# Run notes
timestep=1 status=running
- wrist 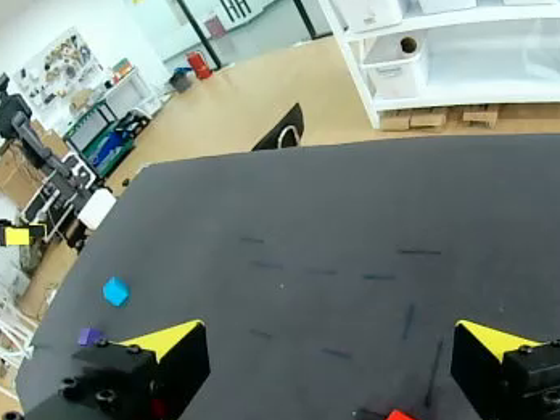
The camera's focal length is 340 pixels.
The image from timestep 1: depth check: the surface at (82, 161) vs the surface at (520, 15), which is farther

surface at (82, 161)

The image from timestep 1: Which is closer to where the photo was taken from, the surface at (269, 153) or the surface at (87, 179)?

surface at (269, 153)

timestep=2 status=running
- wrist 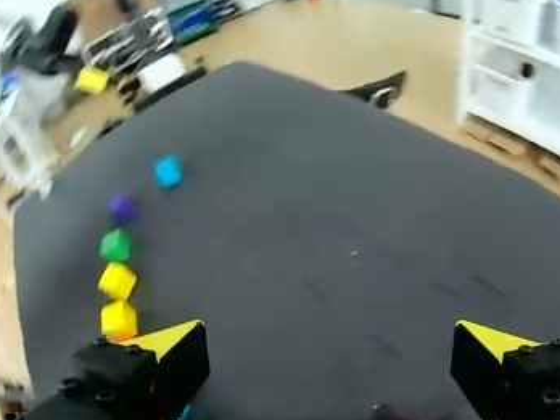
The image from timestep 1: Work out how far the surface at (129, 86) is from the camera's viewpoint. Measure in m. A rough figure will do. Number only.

4.3

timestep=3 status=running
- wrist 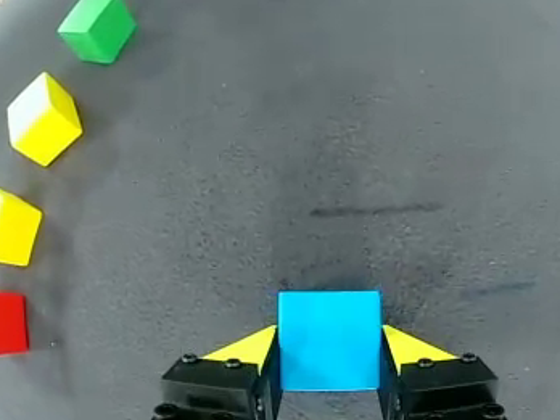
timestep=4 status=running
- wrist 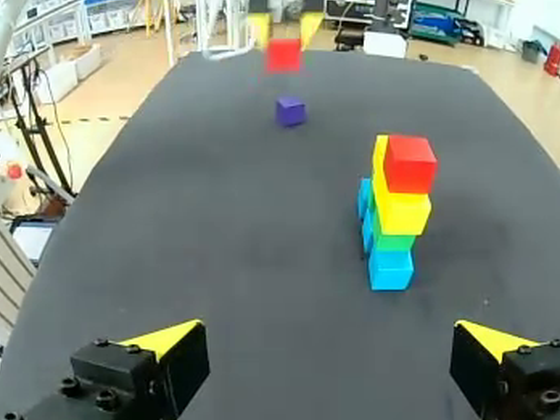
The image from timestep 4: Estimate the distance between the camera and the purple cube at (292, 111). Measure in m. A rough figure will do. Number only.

0.5

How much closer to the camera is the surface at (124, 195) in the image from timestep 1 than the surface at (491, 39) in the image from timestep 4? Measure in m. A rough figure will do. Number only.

2.7

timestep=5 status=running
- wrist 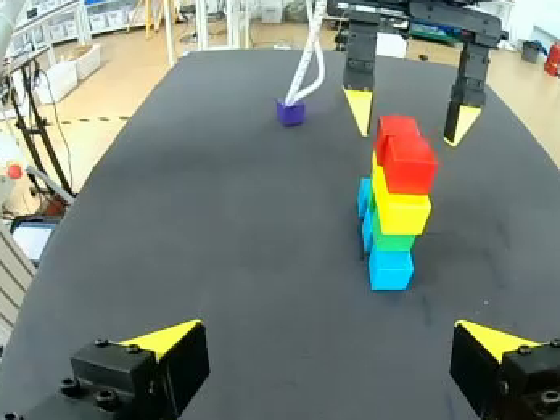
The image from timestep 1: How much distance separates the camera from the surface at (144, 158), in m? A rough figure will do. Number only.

3.4

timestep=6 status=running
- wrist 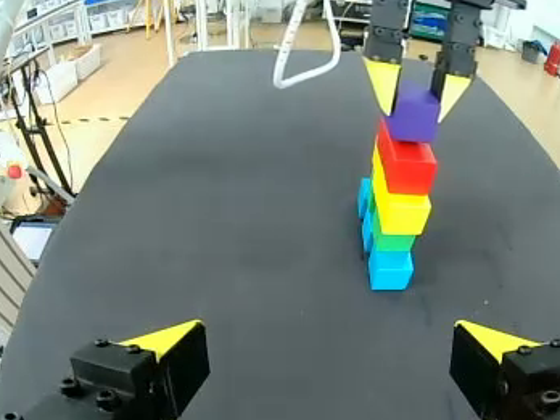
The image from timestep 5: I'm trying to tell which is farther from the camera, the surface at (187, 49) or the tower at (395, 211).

surface at (187, 49)

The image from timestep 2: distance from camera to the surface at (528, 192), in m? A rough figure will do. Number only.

0.3

